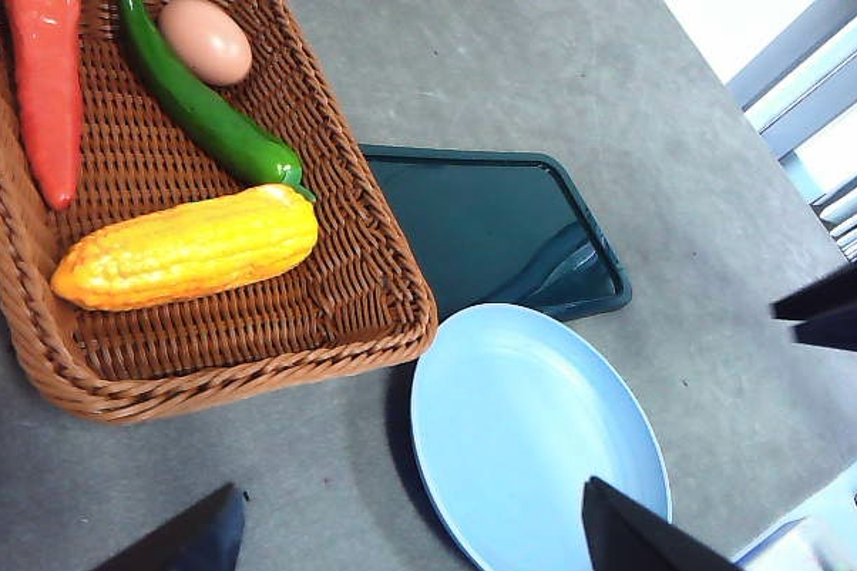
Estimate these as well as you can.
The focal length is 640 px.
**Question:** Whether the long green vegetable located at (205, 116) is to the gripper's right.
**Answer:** no

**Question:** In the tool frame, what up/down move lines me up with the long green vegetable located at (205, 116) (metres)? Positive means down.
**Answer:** -0.062

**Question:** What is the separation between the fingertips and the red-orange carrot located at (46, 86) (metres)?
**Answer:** 0.308

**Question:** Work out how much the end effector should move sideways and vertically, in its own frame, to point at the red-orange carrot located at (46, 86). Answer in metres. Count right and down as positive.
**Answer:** (-0.181, -0.077)

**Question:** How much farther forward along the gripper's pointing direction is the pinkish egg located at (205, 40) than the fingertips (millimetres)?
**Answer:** 325

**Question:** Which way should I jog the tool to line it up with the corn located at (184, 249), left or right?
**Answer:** left

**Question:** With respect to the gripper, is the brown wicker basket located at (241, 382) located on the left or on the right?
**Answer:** left

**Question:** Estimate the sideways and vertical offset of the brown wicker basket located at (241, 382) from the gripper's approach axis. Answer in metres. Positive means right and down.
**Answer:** (-0.074, 0.039)

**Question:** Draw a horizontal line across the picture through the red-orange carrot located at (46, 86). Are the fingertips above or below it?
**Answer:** below

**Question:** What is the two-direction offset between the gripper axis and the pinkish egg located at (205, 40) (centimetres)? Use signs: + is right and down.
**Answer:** (-12.7, -10.4)

